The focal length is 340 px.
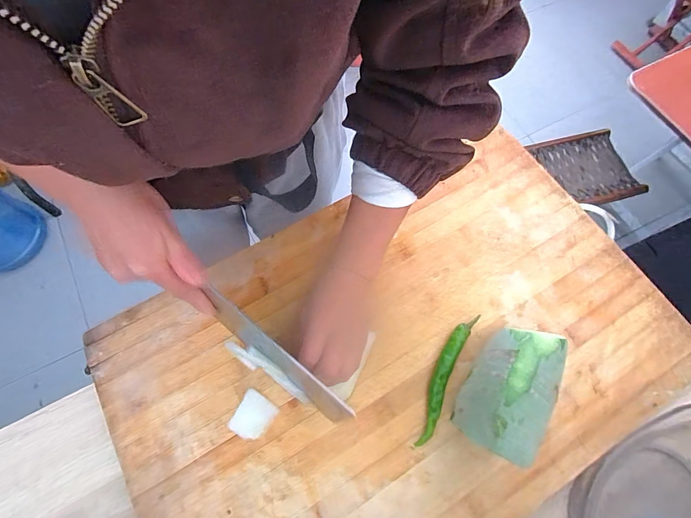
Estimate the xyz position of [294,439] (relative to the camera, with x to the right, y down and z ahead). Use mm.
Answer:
(-49, 172, 321)

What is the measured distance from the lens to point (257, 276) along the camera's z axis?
14.95 inches

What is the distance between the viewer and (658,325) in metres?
0.36

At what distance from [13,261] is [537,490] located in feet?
4.91

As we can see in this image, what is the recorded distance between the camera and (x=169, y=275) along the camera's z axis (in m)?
0.26

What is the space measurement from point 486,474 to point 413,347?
0.13m

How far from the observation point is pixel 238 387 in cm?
33.6

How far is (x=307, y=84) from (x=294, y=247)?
246 mm

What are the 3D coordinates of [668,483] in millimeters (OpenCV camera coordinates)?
(317, 220, 330)

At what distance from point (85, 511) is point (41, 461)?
68mm

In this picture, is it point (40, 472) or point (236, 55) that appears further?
point (40, 472)

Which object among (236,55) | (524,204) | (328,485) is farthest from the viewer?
(524,204)

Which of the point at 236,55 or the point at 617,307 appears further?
the point at 617,307

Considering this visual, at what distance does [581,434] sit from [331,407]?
0.25 m

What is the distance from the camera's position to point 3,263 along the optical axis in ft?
3.52

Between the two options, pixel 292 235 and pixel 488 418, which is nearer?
pixel 488 418

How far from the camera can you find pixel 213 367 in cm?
34.3

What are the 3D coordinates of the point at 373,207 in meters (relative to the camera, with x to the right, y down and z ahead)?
(0.026, -0.048, 0.309)

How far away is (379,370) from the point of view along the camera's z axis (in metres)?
0.34

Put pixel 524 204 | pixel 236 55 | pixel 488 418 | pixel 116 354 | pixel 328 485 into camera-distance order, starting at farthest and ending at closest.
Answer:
pixel 524 204
pixel 116 354
pixel 328 485
pixel 488 418
pixel 236 55

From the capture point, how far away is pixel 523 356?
0.29 meters

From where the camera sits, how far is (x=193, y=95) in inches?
6.01

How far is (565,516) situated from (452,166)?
1.124 ft
